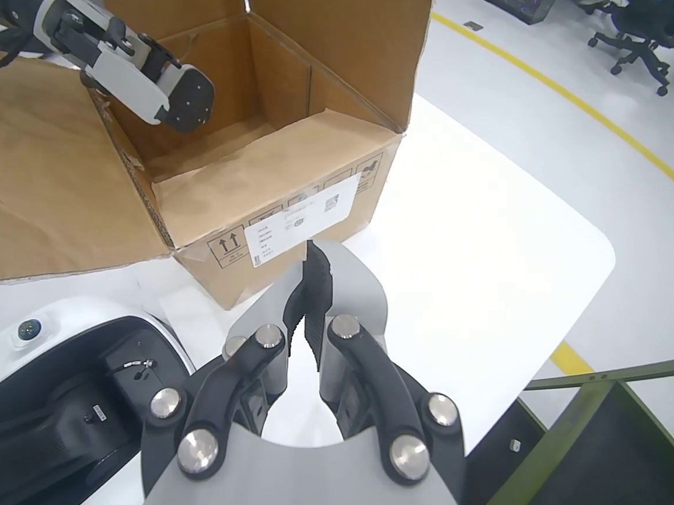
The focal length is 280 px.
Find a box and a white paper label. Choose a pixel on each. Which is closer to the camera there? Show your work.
Box: at (59, 182), depth ≈ 19.1 cm
White paper label: at (295, 224), depth ≈ 27.9 cm
Compare the depths: 19.1 < 27.9
Answer: box
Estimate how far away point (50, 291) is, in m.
0.96
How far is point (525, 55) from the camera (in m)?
1.65
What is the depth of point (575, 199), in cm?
119.5
